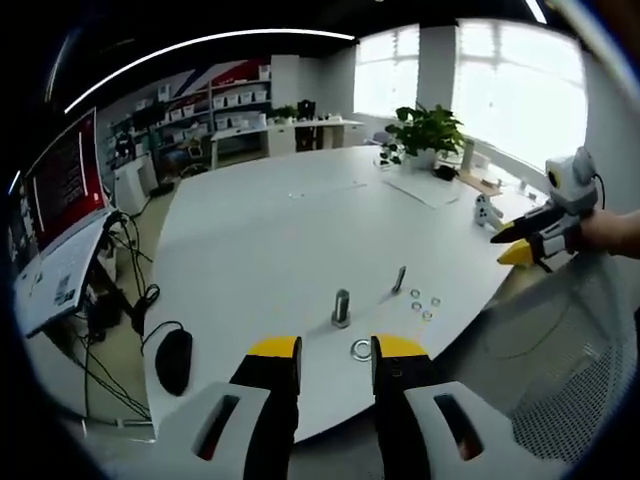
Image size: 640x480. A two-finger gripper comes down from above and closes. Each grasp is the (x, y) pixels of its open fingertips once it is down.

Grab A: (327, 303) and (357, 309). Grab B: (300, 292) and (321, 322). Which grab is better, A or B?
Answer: A

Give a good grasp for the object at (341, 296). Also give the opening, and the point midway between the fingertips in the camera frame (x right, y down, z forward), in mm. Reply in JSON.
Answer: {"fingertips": [[326, 311], [356, 301]], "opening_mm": 48, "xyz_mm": [11, 92, 298]}

